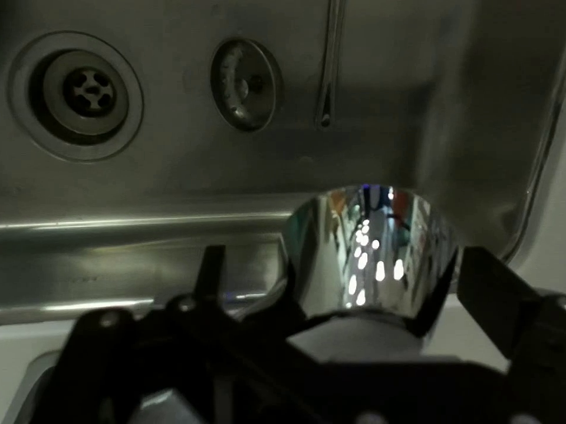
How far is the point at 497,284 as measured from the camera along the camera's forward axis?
14.0 cm

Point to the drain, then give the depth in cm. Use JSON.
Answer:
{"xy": [77, 97], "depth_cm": 38.3}

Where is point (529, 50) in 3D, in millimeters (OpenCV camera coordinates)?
(196, -129, 357)

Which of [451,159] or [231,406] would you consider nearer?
[231,406]

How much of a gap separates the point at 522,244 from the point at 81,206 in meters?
0.406

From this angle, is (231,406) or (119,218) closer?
(231,406)

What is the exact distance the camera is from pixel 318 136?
1.425ft

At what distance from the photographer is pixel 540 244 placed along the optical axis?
37.6cm

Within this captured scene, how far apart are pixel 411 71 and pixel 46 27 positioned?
1.083ft

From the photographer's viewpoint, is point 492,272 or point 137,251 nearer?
point 492,272

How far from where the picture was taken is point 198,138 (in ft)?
1.365

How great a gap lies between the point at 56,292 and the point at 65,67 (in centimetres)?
19.5

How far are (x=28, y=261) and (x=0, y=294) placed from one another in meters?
0.045

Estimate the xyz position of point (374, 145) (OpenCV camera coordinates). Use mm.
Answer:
(93, -68, 447)

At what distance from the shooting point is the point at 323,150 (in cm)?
44.1

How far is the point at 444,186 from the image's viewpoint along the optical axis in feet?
1.446

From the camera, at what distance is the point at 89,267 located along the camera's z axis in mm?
369

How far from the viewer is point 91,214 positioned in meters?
0.425
